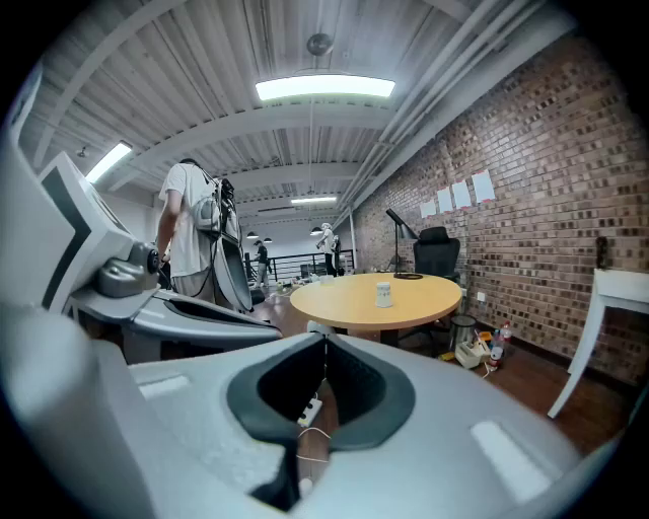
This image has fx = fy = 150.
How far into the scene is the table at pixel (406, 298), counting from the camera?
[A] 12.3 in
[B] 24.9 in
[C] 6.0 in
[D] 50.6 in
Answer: B
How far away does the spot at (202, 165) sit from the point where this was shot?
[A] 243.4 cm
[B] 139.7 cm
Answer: A
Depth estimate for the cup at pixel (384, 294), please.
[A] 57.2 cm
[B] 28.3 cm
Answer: A
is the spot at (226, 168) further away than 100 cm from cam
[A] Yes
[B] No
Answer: A
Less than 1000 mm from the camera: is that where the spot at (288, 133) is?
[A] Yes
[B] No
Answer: B
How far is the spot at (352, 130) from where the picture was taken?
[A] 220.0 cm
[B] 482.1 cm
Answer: A
